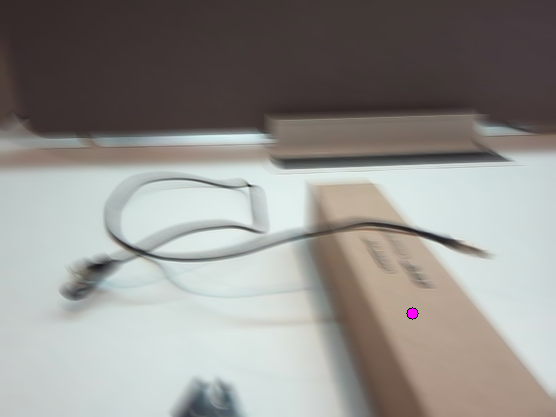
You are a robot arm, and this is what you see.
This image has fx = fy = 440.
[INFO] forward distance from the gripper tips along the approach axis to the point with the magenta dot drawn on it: 142 millimeters
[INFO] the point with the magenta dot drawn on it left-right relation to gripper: right
